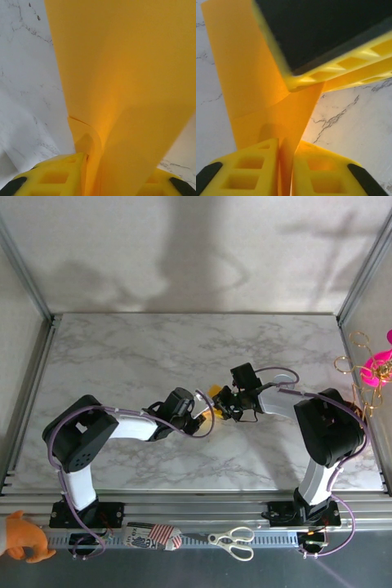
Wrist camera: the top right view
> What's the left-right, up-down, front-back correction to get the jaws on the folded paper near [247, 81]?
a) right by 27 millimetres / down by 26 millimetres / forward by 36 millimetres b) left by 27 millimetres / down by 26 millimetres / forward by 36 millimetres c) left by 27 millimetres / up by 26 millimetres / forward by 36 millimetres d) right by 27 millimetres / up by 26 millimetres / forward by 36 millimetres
c
